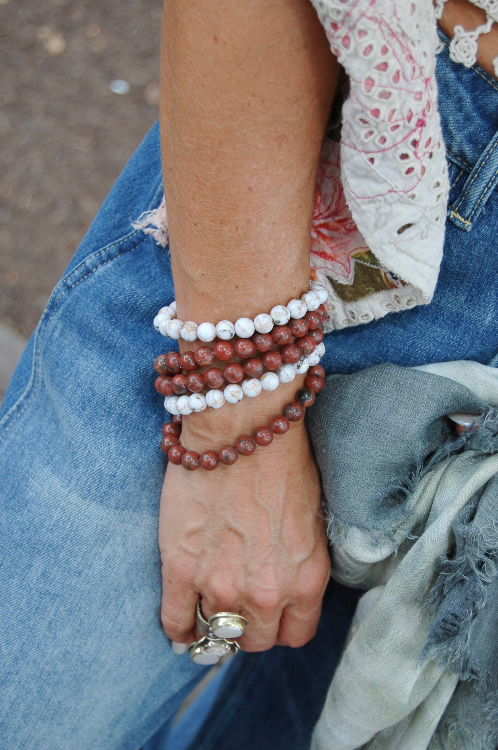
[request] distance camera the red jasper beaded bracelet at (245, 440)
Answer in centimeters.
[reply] 34.1
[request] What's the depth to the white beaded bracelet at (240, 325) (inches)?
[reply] 12.7
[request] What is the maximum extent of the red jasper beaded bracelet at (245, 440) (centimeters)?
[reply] 7.2
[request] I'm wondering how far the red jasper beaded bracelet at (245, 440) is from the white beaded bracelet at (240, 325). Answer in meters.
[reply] 0.050
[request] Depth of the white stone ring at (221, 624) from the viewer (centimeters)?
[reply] 36.6
